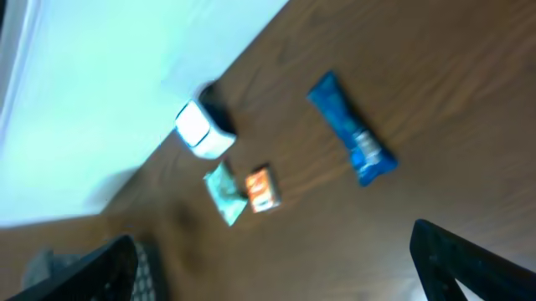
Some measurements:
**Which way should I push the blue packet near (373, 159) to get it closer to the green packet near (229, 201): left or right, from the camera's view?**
left

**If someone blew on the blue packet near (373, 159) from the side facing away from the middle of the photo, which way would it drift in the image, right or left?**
left

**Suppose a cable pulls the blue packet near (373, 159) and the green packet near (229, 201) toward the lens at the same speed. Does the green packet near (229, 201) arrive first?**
no

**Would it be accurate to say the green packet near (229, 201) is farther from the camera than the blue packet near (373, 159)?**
yes

